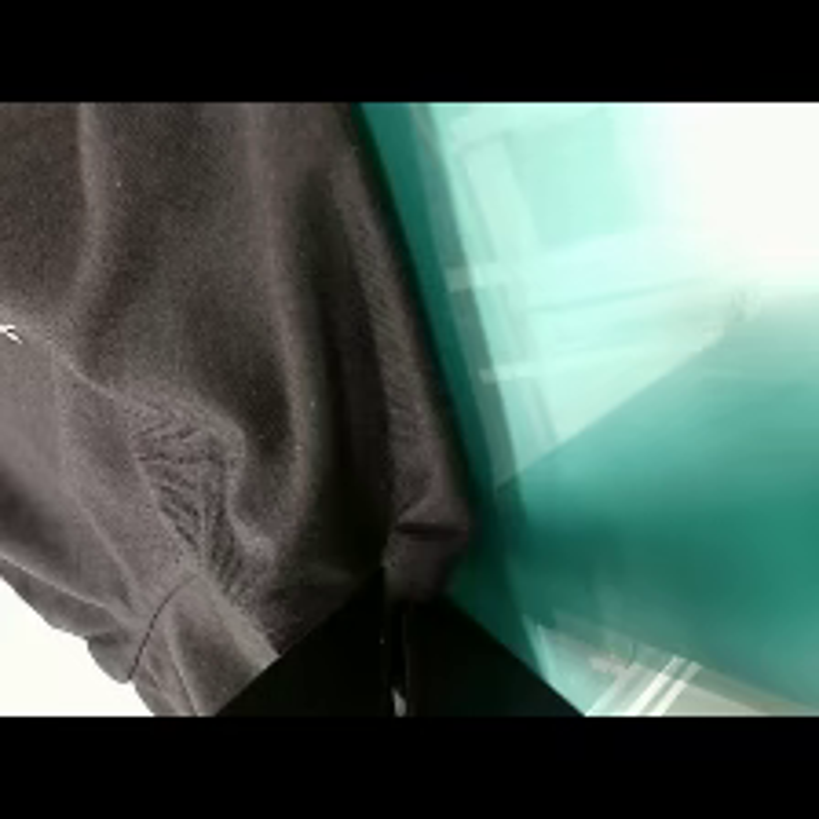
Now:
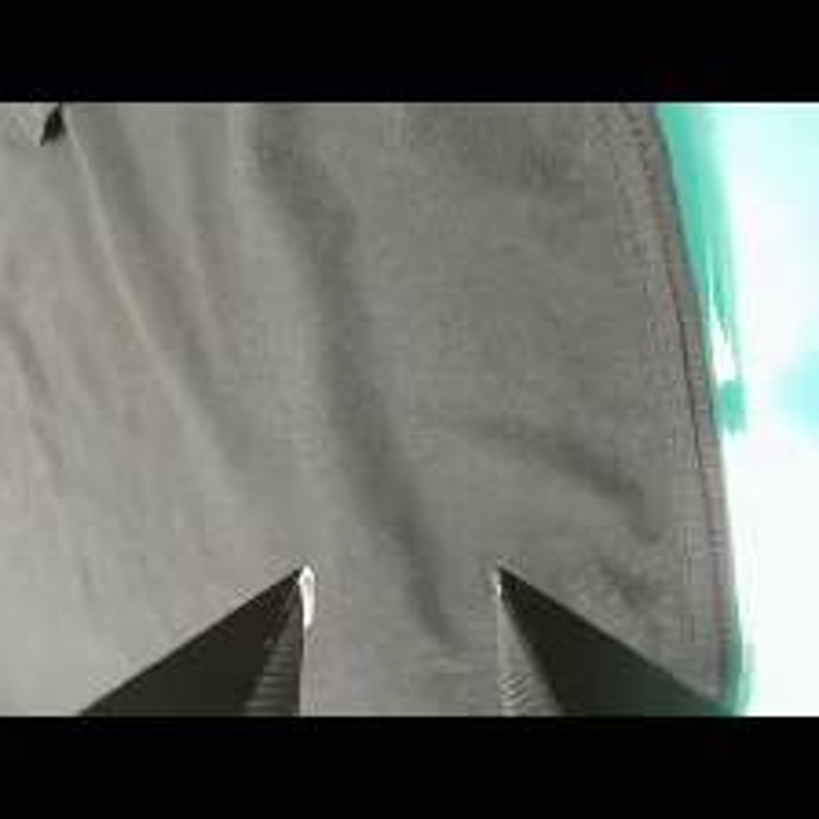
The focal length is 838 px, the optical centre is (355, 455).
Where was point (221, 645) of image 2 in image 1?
on the gripper
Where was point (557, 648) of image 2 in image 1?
on the gripper
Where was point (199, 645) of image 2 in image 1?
on the gripper
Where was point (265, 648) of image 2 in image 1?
on the gripper
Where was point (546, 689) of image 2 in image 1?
on the gripper
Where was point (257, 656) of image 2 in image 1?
on the gripper
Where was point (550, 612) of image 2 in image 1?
on the gripper
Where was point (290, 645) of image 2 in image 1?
on the gripper
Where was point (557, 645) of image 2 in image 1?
on the gripper
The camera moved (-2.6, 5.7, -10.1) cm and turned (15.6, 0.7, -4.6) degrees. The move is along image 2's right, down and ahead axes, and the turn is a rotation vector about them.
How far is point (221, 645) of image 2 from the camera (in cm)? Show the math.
In image 1: it moves with the camera, so can't triangulate
Estimated depth ≈ 12.8 cm
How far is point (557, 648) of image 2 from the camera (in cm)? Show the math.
In image 1: it moves with the camera, so can't triangulate
Estimated depth ≈ 12.5 cm
